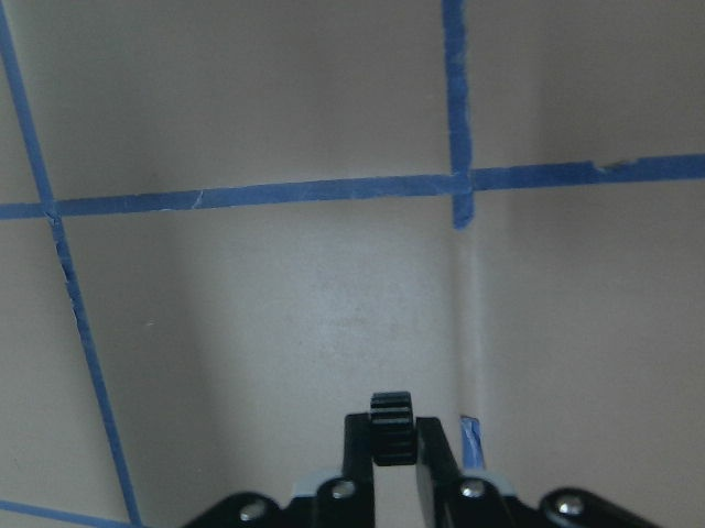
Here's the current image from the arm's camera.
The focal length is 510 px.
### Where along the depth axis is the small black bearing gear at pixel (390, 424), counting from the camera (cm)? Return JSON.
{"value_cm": 14}

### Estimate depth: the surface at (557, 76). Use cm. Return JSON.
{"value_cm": 19}

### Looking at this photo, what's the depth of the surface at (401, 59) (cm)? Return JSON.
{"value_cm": 20}

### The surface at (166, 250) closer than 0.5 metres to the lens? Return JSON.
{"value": true}

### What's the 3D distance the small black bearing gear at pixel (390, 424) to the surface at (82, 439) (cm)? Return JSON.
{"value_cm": 26}

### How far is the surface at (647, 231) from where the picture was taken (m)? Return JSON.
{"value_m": 0.20}

